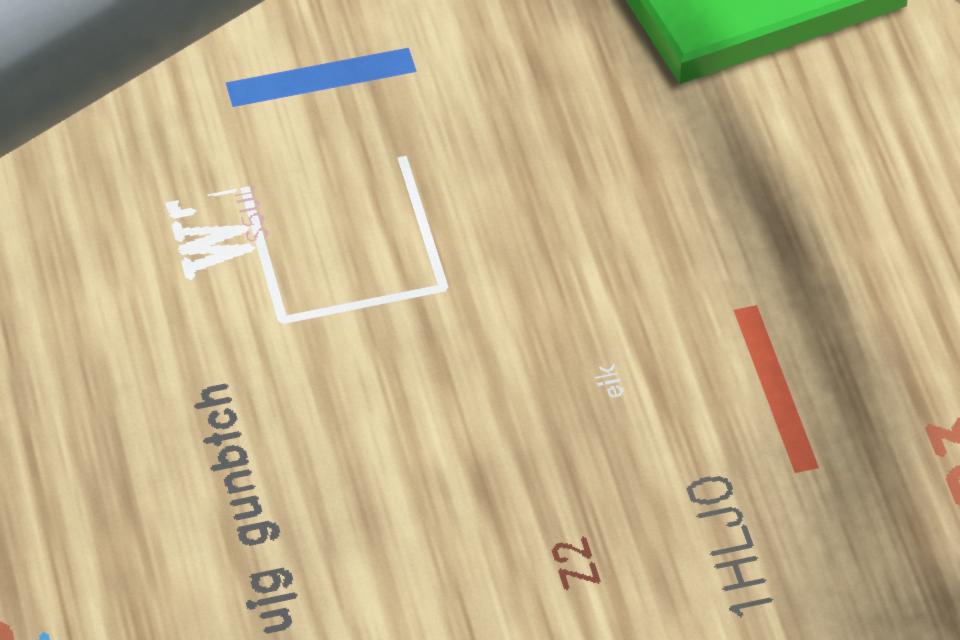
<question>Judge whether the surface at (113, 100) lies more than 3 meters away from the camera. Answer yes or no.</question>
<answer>No</answer>
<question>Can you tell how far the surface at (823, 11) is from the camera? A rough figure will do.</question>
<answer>Roughly 1.4 meters</answer>
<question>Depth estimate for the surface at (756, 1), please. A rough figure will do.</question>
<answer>Roughly 1.4 meters</answer>
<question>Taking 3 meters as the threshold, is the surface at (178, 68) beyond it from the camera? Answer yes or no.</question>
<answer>No</answer>
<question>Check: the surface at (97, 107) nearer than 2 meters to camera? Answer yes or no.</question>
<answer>Yes</answer>
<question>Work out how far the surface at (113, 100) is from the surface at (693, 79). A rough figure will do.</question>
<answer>Roughly 0.2 meters</answer>
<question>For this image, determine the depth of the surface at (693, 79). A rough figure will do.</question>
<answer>Roughly 1.4 meters</answer>
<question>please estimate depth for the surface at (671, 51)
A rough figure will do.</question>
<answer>Roughly 1.4 meters</answer>
